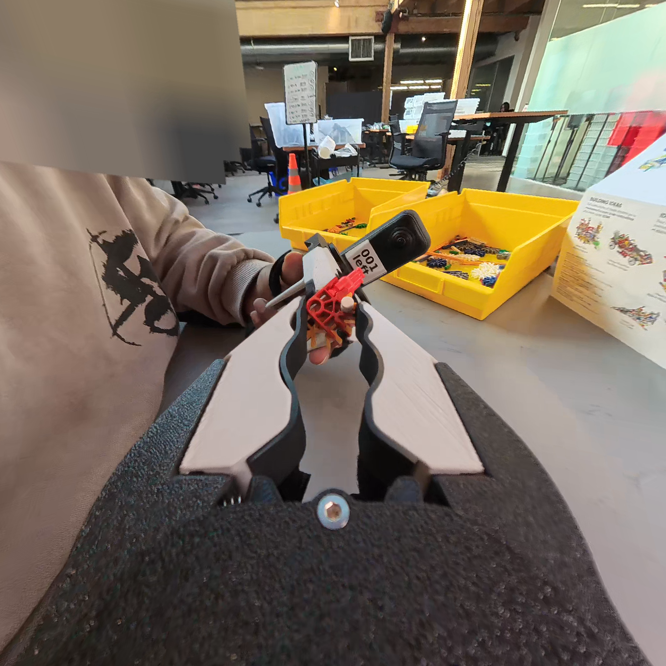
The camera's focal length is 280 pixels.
**What is the Euclidean distance between point <626, 72> and point <168, 399> in cm?**
Looks like 572.9 centimeters.

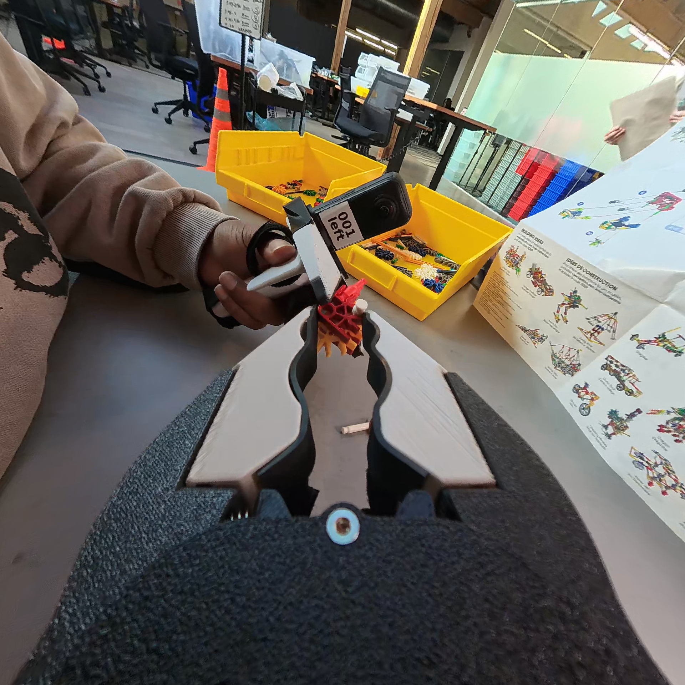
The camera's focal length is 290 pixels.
**What is the Euclidean distance between point <673, 602> and point <218, 489> in cm?**
Looks like 36.1 centimeters.

